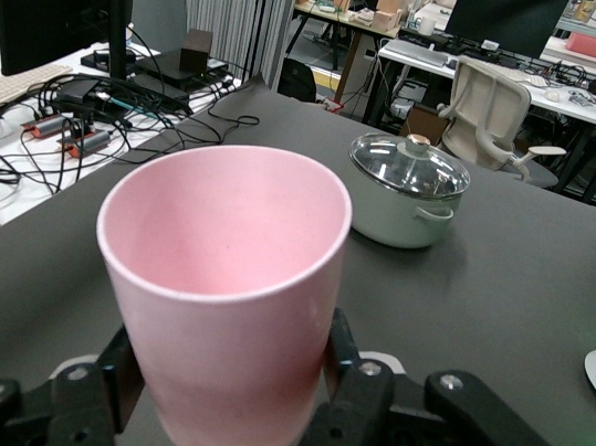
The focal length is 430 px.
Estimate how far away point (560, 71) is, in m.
2.42
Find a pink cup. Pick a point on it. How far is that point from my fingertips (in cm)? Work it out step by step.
Where the fingertips would meet: at (237, 347), depth ≈ 16.4 cm
Pink cup: at (222, 236), depth ≈ 16.0 cm
Ahead = object depth - fingertip depth = 16.0 - 16.4 = -0.4 cm
Right of the fingertips ≈ -0.5 cm
Down from the fingertips ≈ -4.3 cm
Distance = √(ahead² + right² + down²) = √((-0.4)² + (-0.5)² + (-4.3)²) = 4.3 cm
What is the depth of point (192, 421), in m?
0.12
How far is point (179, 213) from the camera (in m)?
0.15
